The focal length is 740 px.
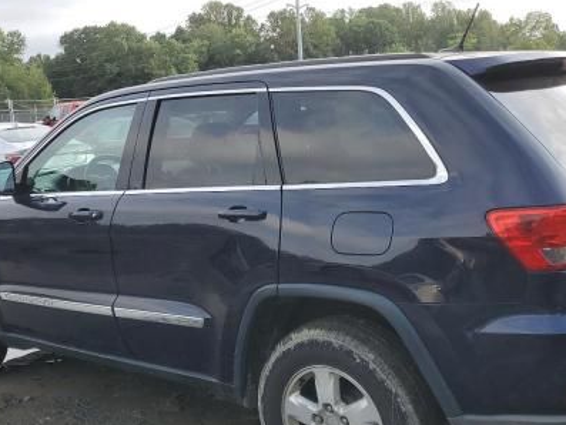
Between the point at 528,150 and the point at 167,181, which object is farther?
the point at 167,181

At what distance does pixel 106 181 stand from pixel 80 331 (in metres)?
0.84

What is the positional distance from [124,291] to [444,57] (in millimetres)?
1903

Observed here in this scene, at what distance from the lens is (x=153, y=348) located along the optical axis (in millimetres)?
3650

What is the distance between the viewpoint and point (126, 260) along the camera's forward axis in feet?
12.1

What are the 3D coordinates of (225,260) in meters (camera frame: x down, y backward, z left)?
(0.21, -3.24, 0.25)

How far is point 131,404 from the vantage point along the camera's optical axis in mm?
4342

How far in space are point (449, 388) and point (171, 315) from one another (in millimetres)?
1410

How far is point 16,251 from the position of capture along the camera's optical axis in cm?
435

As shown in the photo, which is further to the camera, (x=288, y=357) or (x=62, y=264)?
(x=62, y=264)

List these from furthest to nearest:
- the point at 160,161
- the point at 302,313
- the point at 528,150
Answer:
the point at 160,161 > the point at 302,313 > the point at 528,150

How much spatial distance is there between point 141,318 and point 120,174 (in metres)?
0.76

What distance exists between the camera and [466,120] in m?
2.71

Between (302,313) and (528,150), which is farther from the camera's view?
(302,313)

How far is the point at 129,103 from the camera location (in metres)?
3.97

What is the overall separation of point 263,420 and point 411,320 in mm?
899

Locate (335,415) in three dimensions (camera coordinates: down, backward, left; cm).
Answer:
(82, -294, -21)

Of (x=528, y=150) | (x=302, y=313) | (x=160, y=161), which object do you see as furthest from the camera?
(x=160, y=161)

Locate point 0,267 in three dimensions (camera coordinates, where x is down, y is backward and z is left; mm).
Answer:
(331, -4478, 1689)

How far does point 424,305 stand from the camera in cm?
265

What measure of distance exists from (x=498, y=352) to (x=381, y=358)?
459 millimetres

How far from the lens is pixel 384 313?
2.72 m

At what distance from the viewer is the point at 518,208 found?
2.51 meters
